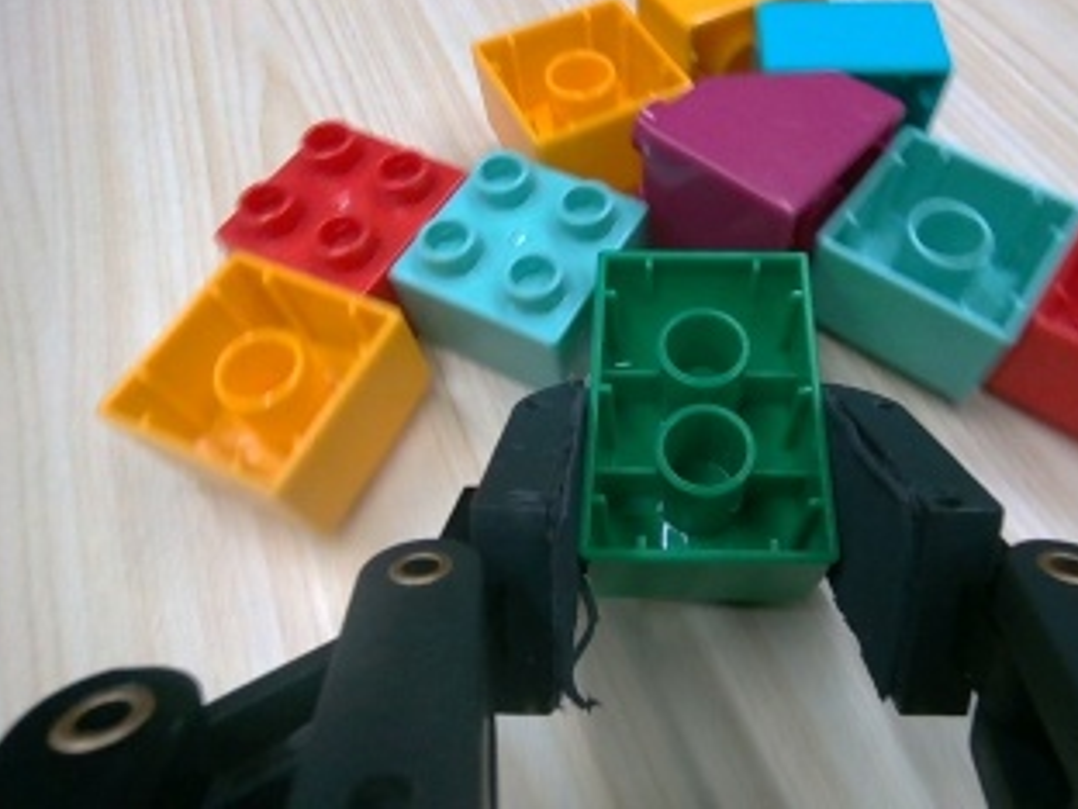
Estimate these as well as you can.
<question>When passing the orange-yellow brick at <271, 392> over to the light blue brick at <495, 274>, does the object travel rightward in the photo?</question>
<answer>yes</answer>
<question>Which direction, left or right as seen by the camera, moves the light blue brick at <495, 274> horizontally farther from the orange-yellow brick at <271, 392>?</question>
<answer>right</answer>
